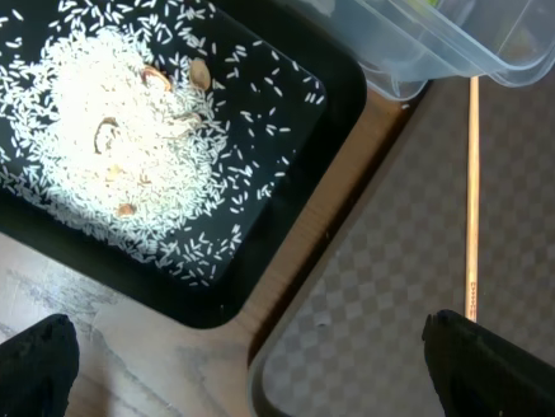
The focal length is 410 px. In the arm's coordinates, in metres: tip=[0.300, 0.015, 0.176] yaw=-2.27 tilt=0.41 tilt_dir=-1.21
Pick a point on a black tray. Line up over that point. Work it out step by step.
Black tray: pixel (201, 307)
Going straight down, the gripper lands at: (190, 211)
Gap right in the image: about 0.005 m
Gap up in the image: about -0.061 m
Image right, in the arm's axes = (cos(yaw), sin(yaw)) = (cos(-2.27), sin(-2.27)) = (-0.644, -0.765)
Image up, in the arm's axes = (-sin(yaw), cos(yaw)) = (0.765, -0.644)
Move = gap right * image right + gap up * image up = 0.005 * (-0.644, -0.765) + (-0.061) * (0.765, -0.644) = (-0.050, 0.035) m
New position = tip + move = (0.300, 0.015) + (-0.050, 0.035) = (0.250, 0.050) m
Distance to move = sqrt((-0.050)^2 + 0.035^2) = 0.061 m
Lined up before moving (within 0.02 m)? 0.061 >= 0.02, so no
